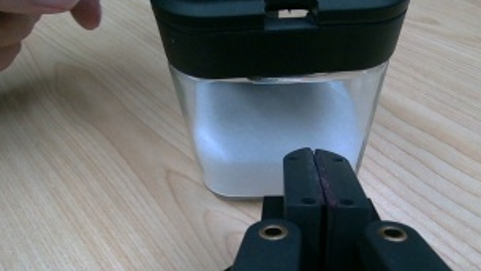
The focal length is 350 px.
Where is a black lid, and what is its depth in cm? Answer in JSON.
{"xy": [230, 37], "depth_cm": 8.9}
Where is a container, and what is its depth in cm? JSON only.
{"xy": [279, 43], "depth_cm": 9.1}
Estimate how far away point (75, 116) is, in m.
0.188
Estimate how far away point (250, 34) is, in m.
0.089
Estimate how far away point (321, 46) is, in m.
0.092
